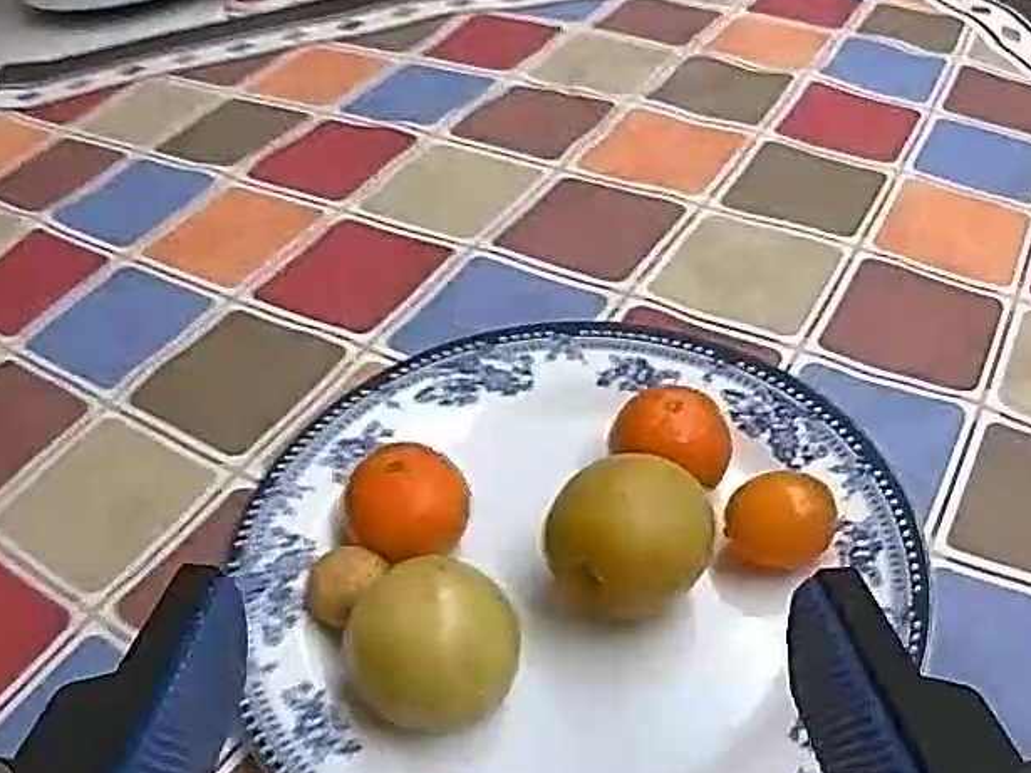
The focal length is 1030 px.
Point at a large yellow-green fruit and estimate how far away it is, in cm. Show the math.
Position in the image: (626, 525)
Opposite edges: (552, 573), (707, 495)
Span in pixels = sqrt((707 - 552)^2 + (573 - 495)^2) = 174 px
True span ≈ 5.0 cm
Depth = focal length * true span / span in pixels = 1030 * 5.0 / 174 = 29.6 cm
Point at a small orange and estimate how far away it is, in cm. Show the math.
Position in the image: (403, 502)
Opposite edges: (342, 503), (468, 503)
Span in pixels = 468 - 342 = 126 px
True span ≈ 3.9 cm
Depth = focal length * true span / span in pixels = 1030 * 3.9 / 126 = 31.9 cm
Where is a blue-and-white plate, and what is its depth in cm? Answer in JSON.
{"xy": [644, 760], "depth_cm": 26.4}
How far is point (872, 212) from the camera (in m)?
0.464
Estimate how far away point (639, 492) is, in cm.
28.5
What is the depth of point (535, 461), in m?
0.351
